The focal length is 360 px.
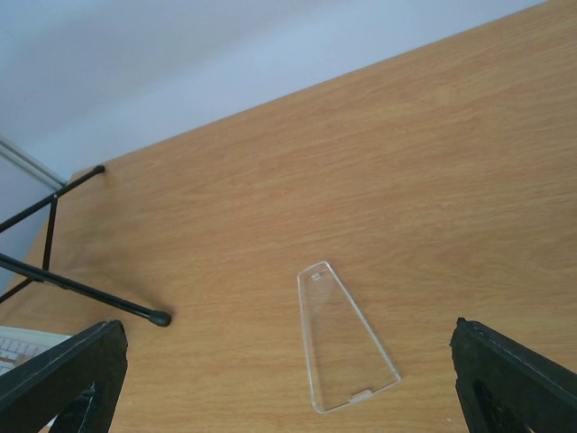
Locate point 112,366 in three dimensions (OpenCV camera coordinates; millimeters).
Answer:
(-43, 38, 87)

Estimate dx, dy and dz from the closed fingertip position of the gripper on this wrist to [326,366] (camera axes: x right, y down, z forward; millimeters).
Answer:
(38, 111, 239)

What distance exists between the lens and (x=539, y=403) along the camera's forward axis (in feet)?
0.205

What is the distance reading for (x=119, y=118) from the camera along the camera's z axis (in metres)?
0.724

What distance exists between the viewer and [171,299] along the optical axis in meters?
0.479

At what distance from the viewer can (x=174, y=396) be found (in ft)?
1.287

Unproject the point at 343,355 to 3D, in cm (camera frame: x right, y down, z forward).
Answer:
(5.4, 13.4, 33.3)

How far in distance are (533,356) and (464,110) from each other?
428 mm

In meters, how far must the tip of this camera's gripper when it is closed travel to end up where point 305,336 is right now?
0.278

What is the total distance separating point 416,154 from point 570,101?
0.529ft

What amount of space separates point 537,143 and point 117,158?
0.796 m

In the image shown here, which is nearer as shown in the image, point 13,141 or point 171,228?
point 171,228

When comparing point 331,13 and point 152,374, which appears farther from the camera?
point 331,13

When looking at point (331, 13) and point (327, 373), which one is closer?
point (327, 373)

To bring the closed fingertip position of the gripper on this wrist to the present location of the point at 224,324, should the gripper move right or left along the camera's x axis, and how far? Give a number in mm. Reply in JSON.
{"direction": "left", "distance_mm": 74}

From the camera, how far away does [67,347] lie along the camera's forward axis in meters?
0.074

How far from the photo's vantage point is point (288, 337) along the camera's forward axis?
369 mm

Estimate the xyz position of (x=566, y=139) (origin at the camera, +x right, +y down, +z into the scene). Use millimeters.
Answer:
(281, -75, 351)

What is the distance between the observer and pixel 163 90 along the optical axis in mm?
659

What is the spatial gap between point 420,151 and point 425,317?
204 millimetres

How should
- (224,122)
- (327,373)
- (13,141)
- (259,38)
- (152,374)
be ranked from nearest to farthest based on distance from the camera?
(327,373) < (152,374) < (259,38) < (224,122) < (13,141)

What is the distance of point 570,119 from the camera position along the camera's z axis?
0.361m

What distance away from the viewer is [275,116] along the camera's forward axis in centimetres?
61.1

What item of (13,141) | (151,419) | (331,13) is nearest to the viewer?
(151,419)

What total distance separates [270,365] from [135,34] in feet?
1.795

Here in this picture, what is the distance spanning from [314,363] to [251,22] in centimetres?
49.0

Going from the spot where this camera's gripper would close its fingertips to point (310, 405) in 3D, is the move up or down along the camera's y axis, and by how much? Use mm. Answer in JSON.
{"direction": "down", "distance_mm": 141}
